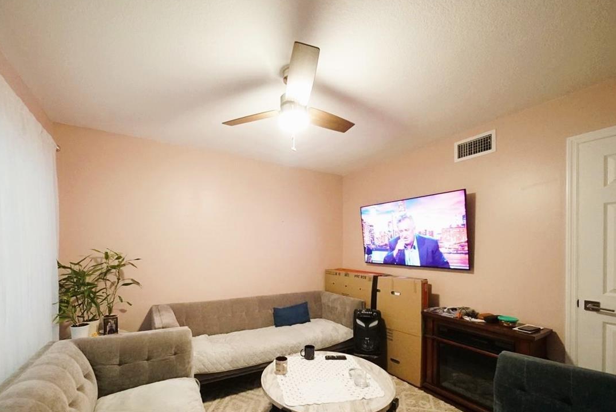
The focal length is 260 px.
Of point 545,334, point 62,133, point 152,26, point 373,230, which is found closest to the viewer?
point 152,26

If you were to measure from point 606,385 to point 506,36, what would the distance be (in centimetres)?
189

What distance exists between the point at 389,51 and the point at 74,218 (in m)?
3.01

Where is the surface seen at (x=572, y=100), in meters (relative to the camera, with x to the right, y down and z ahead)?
(1.94, -0.72, 2.29)

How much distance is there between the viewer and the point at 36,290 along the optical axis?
156 centimetres

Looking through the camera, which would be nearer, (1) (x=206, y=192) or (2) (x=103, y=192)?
(2) (x=103, y=192)

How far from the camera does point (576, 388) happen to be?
135 centimetres

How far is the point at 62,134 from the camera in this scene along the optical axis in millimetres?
2458

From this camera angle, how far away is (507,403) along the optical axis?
4.95ft

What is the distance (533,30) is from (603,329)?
201 cm

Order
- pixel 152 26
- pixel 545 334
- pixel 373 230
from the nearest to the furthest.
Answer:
pixel 152 26 < pixel 545 334 < pixel 373 230

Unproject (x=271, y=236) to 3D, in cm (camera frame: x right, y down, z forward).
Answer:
(-54, 48, 348)

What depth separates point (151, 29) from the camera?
1480 millimetres

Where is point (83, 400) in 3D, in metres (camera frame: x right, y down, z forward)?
(-1.21, 1.05, 1.15)

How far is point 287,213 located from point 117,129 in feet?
6.89

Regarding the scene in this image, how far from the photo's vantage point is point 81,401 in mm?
1134

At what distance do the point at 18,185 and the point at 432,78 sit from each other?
2716mm

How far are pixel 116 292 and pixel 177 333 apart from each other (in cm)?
118

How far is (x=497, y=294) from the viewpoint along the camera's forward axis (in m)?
2.46

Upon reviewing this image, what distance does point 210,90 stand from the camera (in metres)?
2.02

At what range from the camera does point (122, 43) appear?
1.55 metres

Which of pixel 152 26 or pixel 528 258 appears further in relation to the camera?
pixel 528 258
